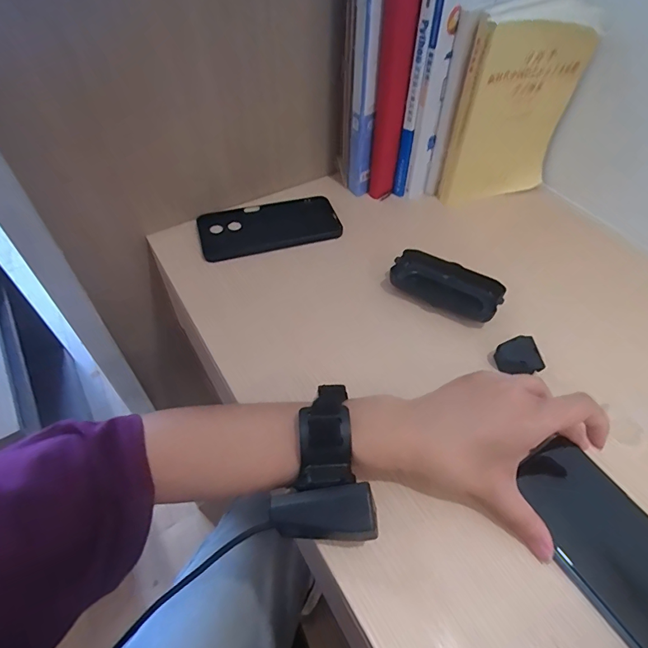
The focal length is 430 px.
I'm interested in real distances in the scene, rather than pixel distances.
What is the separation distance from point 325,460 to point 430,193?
40.4 cm

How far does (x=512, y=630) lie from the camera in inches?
10.75

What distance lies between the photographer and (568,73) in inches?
18.70

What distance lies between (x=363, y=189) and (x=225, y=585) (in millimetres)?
530

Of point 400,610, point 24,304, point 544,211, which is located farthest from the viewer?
point 24,304

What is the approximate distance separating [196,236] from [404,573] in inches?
16.00

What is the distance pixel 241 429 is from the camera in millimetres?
311

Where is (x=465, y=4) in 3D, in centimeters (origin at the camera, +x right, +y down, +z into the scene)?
(14.0, -31.6, 42.3)

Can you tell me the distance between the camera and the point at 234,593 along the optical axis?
0.52m

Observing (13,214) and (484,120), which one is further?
(484,120)

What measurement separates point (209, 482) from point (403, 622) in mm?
160

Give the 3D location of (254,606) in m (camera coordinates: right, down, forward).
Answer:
(-0.084, 0.344, 0.519)

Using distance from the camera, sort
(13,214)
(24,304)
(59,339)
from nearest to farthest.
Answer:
1. (13,214)
2. (24,304)
3. (59,339)

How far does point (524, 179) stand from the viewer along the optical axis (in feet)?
1.83

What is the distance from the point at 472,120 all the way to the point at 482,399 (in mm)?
337

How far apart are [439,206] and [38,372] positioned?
125.6 centimetres

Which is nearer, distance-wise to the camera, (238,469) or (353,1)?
(238,469)

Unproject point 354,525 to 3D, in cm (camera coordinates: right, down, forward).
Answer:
(2.0, 13.1, 27.7)

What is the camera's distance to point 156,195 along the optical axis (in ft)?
1.95

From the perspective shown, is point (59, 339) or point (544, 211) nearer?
point (544, 211)

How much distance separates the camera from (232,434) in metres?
0.31

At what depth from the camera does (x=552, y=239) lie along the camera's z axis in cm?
49.8

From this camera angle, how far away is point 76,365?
51.43 inches
